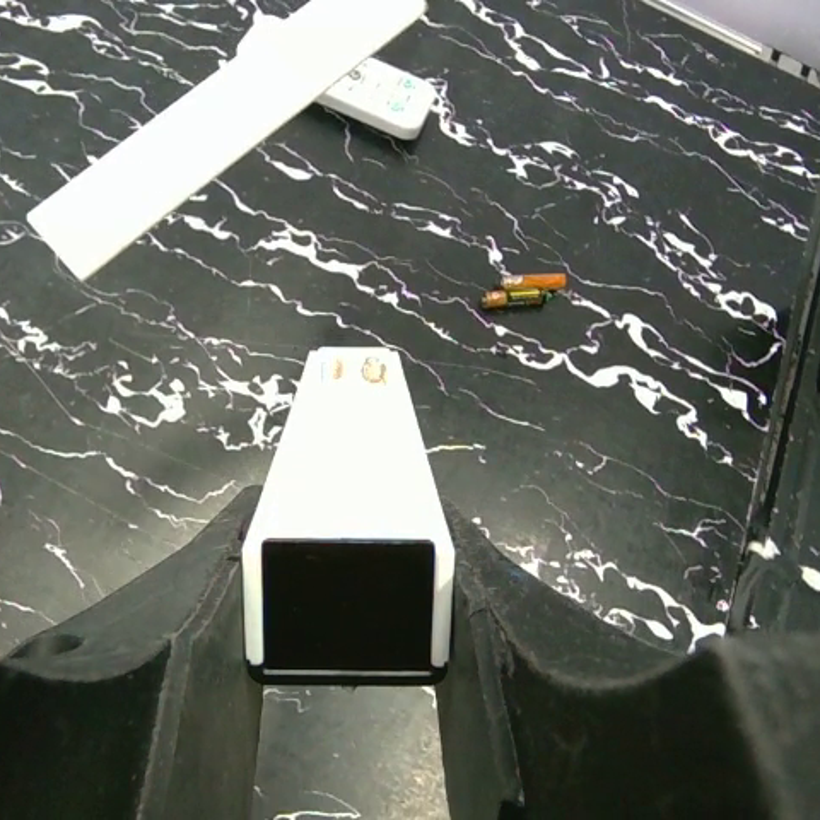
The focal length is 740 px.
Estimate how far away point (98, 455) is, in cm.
36.9
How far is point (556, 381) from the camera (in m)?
0.44
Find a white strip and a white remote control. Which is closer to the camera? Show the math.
White strip: at (130, 188), depth ≈ 23.6 cm
White remote control: at (381, 94), depth ≈ 48.8 cm
Comparison: 23.6 < 48.8
Closer: white strip
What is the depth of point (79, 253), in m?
0.23
